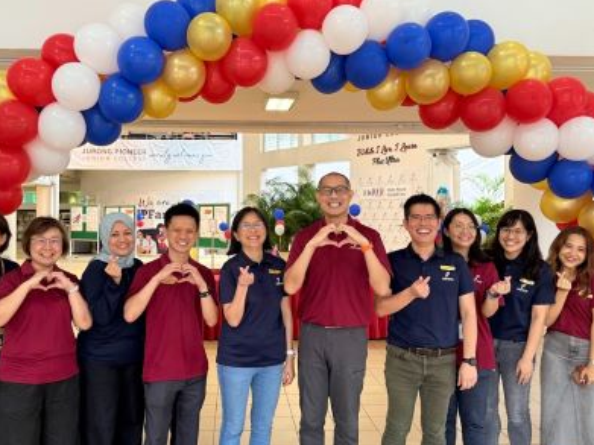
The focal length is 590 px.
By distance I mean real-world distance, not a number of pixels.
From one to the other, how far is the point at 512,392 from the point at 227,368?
151 centimetres

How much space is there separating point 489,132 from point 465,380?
1.25 meters

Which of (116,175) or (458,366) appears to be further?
(116,175)

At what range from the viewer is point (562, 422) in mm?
3021

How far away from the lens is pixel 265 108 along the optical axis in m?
5.52

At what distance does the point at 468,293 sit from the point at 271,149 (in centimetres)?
1397

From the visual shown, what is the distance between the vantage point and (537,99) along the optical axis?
2.95 metres

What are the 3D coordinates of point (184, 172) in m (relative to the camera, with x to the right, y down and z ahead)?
(-4.08, -1.81, 21.35)

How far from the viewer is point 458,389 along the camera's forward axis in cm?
292

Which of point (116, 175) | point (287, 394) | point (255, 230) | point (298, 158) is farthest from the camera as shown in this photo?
point (116, 175)

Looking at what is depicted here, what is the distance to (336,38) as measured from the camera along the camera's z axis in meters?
2.76

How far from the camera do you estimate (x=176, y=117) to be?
595 centimetres

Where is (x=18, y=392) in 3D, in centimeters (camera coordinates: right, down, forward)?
(-116, 71, 238)

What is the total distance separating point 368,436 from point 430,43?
2615mm

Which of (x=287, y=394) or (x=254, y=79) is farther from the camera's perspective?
(x=287, y=394)

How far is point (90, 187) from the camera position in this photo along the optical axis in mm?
23343

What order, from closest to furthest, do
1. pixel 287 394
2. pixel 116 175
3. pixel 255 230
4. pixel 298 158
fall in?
pixel 255 230 → pixel 287 394 → pixel 298 158 → pixel 116 175

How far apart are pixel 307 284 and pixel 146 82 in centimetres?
120

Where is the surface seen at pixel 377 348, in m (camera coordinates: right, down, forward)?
(0.94, 1.48, 6.98)

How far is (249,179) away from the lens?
16941 millimetres

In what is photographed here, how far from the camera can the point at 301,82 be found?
457cm

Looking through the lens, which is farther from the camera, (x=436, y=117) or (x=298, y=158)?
(x=298, y=158)

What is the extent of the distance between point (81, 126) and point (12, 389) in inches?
48.9
